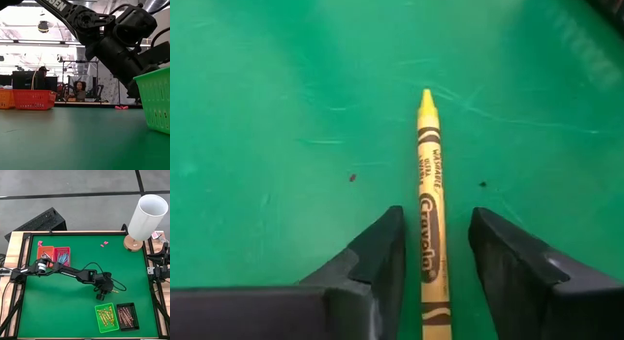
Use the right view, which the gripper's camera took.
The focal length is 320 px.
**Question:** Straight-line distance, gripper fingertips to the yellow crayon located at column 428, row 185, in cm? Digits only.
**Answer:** 1.5

